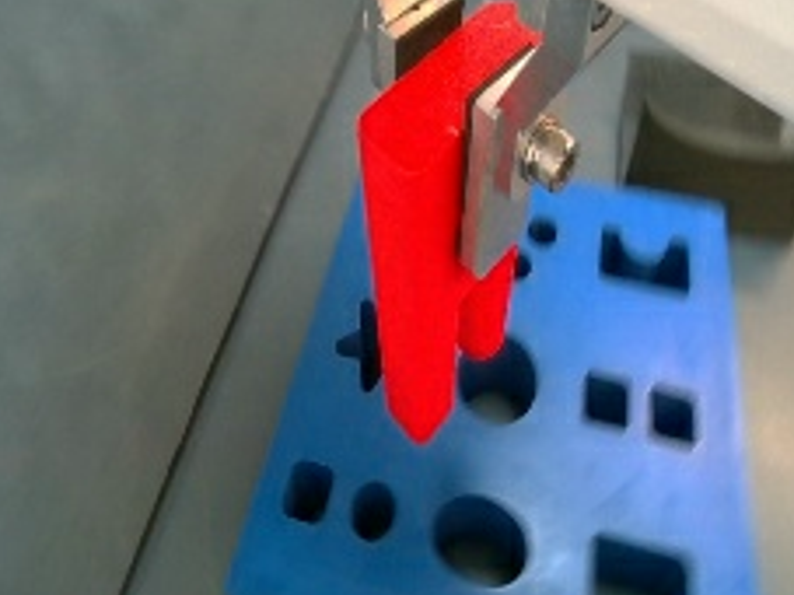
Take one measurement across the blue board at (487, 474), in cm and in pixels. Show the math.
True size: about 23.0 cm
Edges: (264, 474), (743, 474)
Apparent size = 743 - 264 = 479 px
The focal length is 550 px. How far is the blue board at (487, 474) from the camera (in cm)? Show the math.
Depth = focal length * true size / apparent size = 550 * 23.0 / 479 = 26.4 cm
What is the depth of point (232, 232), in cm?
37.8
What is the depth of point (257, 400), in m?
0.35
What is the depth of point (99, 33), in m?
0.34
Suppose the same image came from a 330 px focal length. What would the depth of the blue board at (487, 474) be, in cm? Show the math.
Depth = focal length * true size / apparent size = 330 * 23.0 / 479 = 15.8 cm
